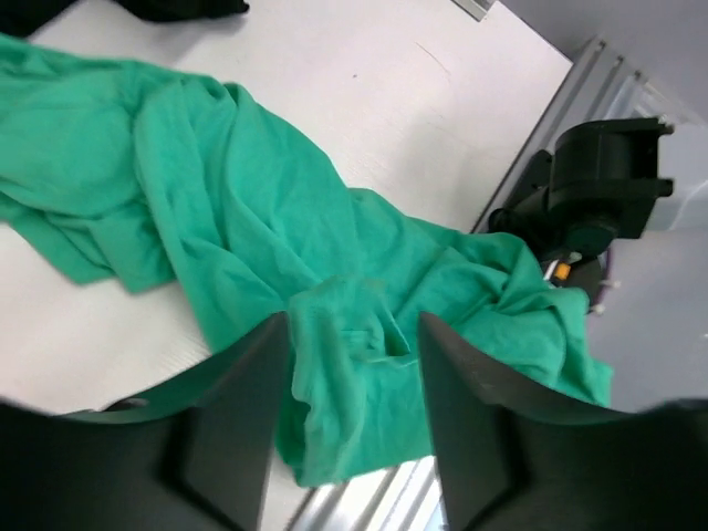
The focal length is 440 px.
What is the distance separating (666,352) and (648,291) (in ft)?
0.21

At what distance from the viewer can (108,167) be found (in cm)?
30.0

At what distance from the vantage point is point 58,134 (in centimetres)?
28.8

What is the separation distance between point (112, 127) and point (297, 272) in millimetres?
164

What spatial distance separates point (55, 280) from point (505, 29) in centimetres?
53.0

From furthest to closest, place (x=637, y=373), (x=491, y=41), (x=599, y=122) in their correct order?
(x=491, y=41) > (x=637, y=373) > (x=599, y=122)

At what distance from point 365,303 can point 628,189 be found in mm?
192

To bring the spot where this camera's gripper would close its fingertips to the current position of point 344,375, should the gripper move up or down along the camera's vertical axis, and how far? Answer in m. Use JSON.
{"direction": "down", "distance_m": 0.042}

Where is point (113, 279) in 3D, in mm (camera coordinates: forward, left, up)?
(323, 183, -5)

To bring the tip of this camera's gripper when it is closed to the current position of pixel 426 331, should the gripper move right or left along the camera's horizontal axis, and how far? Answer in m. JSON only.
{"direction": "right", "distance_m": 0.022}

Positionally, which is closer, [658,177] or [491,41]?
[658,177]

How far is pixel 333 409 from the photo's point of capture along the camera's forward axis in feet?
0.79

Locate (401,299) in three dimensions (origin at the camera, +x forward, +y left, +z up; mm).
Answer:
(359, -36, -22)

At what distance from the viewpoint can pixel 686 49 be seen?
1.647 feet

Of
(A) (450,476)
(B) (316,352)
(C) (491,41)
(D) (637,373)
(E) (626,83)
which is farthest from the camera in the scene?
(E) (626,83)

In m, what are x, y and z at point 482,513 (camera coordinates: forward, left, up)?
(0.076, -0.022, -0.042)

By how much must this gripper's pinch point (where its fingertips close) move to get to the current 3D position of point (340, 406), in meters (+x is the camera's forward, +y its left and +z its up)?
(0.089, 0.007, -0.057)

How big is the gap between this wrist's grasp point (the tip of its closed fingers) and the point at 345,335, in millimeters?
138

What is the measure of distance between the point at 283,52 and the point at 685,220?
14.39 inches

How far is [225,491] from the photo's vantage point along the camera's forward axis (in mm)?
80

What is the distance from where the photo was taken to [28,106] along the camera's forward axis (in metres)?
0.28

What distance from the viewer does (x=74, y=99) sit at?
0.30 m

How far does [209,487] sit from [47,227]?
12.42 inches

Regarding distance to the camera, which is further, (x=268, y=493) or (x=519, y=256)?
(x=519, y=256)

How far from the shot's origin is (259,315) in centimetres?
31.6

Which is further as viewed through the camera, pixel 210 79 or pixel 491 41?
pixel 491 41

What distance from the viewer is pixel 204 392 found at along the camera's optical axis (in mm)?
81
